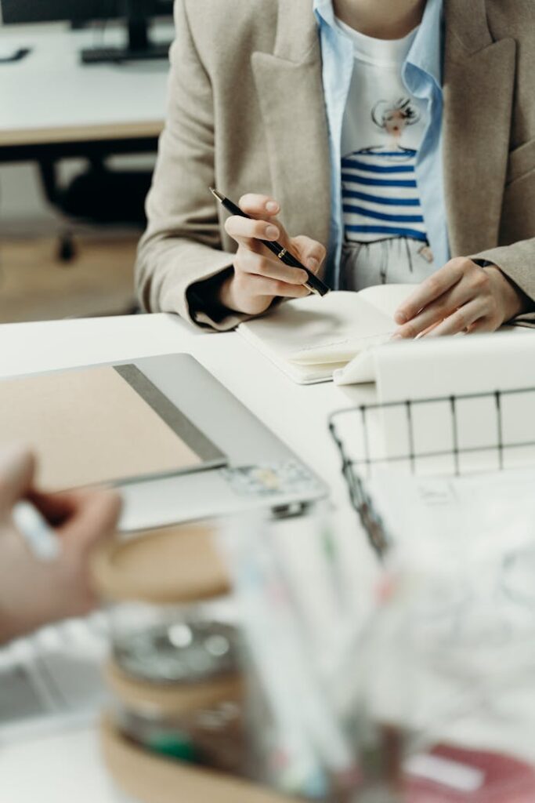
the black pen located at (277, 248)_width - 1 cm
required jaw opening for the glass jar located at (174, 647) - 8 cm
